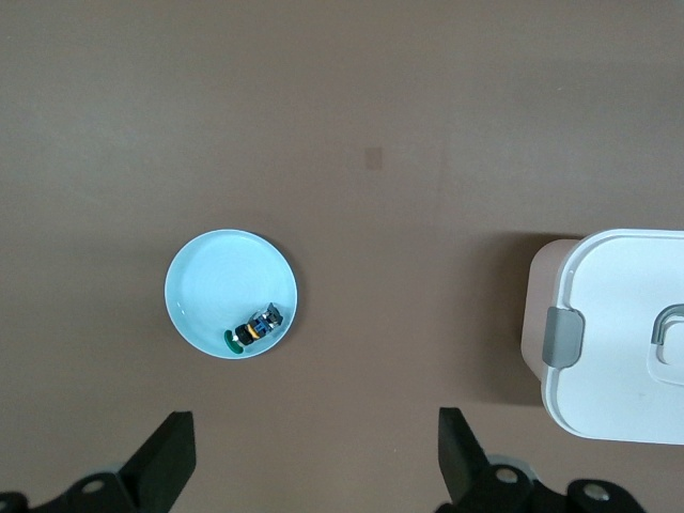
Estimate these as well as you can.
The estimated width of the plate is 0.183 metres.
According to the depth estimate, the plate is 0.585 metres from the camera.
